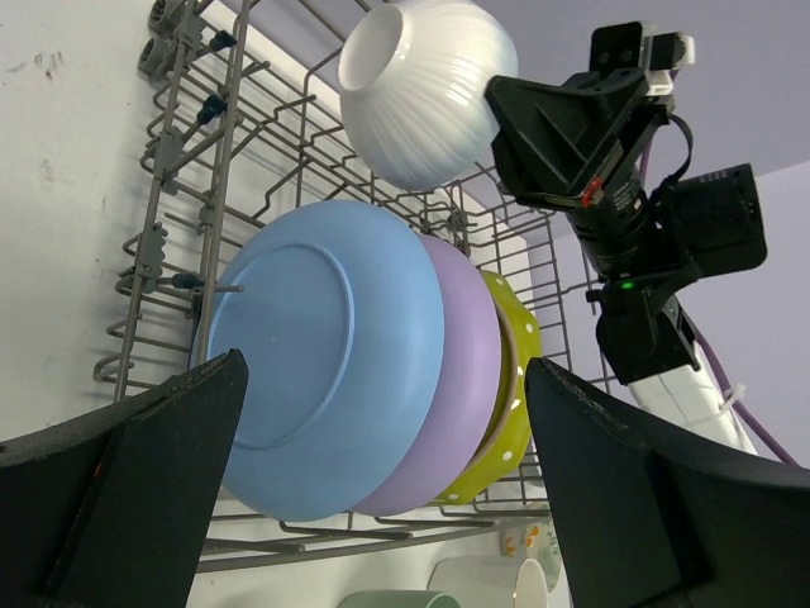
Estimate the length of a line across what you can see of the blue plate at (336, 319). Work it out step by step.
Real size ~ 18.0 cm
Edges: (325, 202), (325, 516)
Size in pixels = 516 - 202 = 314 px
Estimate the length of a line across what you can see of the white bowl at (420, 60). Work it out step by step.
Real size ~ 8.2 cm
Edges: (341, 95), (482, 95)
Size in pixels = 482 - 341 = 141 px
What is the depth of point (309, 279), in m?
0.281
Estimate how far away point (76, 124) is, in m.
0.356
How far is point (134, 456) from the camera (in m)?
0.091
